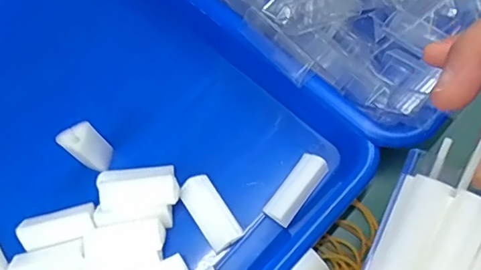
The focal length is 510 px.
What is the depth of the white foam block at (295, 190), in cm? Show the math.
Edge pixels: (321, 157), (274, 220)
Physical size ~ 4.8 cm
Apparent size = sqrt((321 - 274)**2 + (220 - 157)**2) = 79 px
Depth = focal length * physical size / apparent size = 510 * 4.8 / 79 = 31.0 cm
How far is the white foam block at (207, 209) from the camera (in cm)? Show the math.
Edge pixels: (187, 178), (230, 244)
Physical size ~ 4.8 cm
Apparent size = sqrt((230 - 187)**2 + (244 - 178)**2) = 79 px
Depth = focal length * physical size / apparent size = 510 * 4.8 / 79 = 31.0 cm
